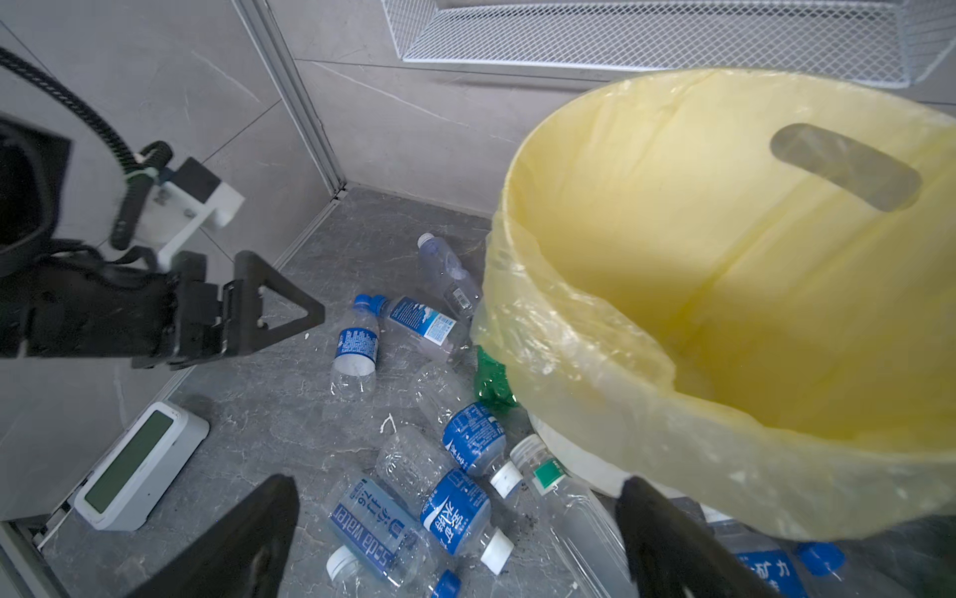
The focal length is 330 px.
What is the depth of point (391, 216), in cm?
67.6
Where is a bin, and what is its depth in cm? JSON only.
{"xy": [715, 320], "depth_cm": 36.6}
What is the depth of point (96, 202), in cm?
45.7
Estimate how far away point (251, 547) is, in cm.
7.4
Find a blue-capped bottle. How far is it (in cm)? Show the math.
Pixel: (356, 350)
Edges: (337, 345), (377, 348)
Size in the image = sqrt((377 - 337)^2 + (348 - 345)^2) = 40 px
Physical size ≈ 5.4 cm
Distance = focal length * physical size / size in the image = 330 * 5.4 / 40 = 44.6 cm
